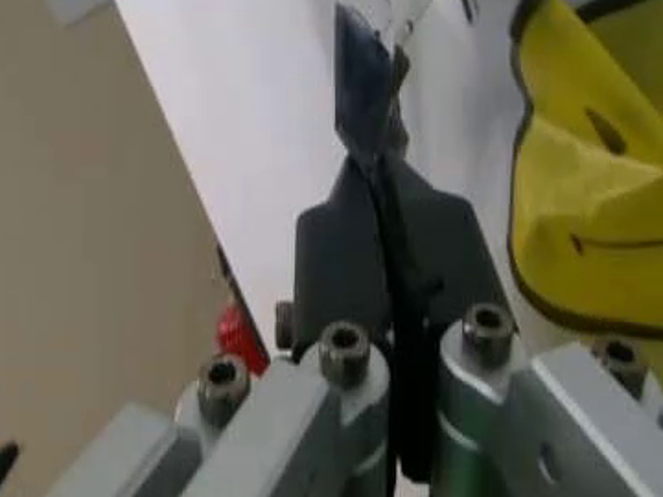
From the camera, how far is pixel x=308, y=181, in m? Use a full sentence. The camera sees pixel x=308, y=181 at a depth of 0.639 m.
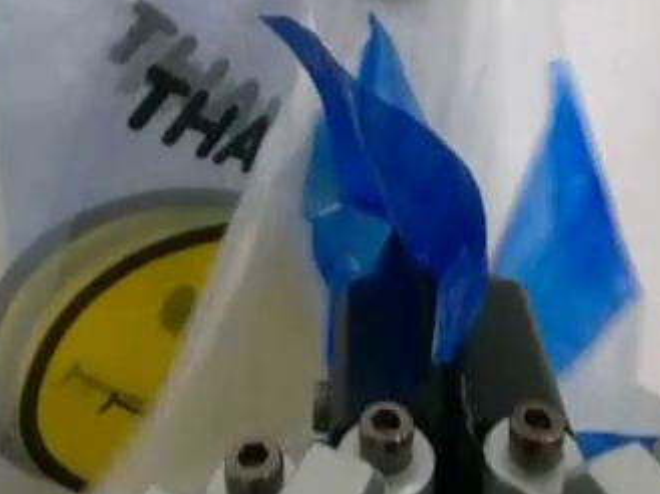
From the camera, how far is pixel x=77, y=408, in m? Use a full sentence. The camera sees pixel x=77, y=408 at a depth of 0.238 m.
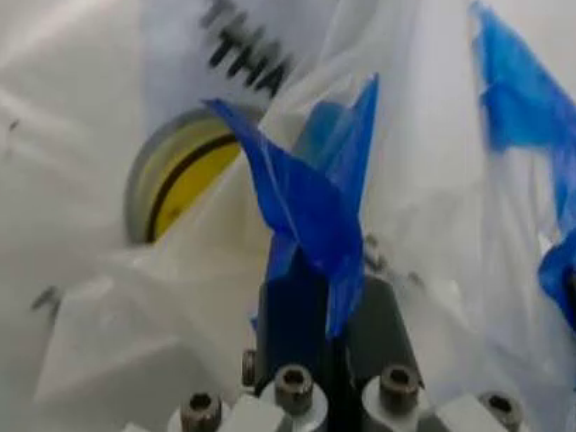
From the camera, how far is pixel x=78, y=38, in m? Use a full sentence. The camera sees pixel x=78, y=38 at a depth of 0.237 m.
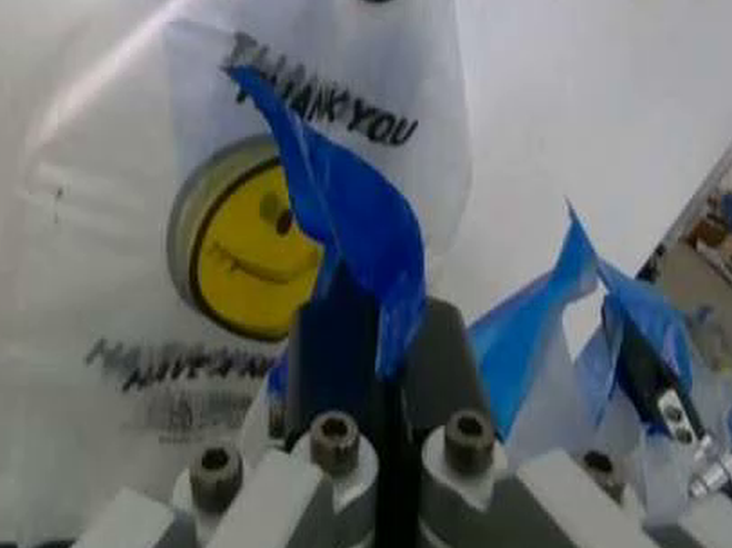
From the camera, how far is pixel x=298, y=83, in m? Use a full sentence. The camera sees pixel x=298, y=83 at a depth of 0.349 m.
